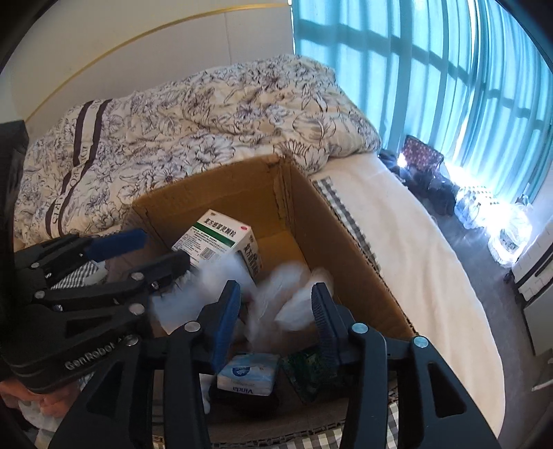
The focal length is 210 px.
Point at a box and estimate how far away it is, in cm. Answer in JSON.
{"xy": [216, 234], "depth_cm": 24.7}
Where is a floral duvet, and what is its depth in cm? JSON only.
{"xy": [108, 152], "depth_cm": 58.9}
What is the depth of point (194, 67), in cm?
78.4
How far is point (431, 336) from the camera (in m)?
0.212
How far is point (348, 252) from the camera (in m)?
0.168
